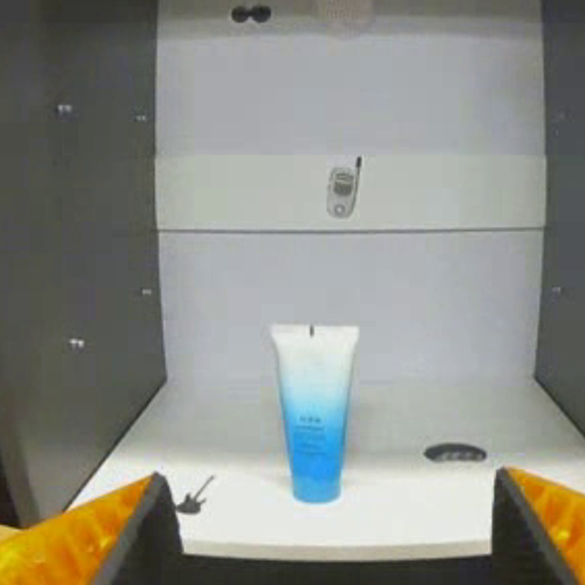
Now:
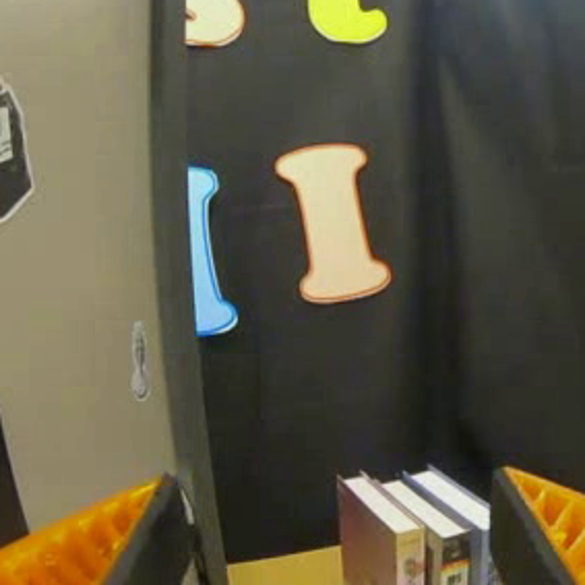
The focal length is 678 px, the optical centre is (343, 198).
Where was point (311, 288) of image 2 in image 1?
out of view
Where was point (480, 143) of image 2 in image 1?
out of view
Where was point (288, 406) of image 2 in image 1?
out of view
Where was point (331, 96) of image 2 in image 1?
out of view
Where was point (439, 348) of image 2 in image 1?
out of view
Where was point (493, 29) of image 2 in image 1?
out of view
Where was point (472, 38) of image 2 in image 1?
out of view
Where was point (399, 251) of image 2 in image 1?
out of view
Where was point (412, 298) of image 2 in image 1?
out of view
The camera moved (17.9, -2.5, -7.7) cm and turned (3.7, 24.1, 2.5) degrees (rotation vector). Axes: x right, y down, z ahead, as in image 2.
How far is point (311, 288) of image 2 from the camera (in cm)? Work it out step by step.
In image 1: out of view, so can't triangulate
Depth ≈ 112.5 cm
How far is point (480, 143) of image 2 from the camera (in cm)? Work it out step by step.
In image 1: out of view, so can't triangulate
Depth ≈ 119.8 cm
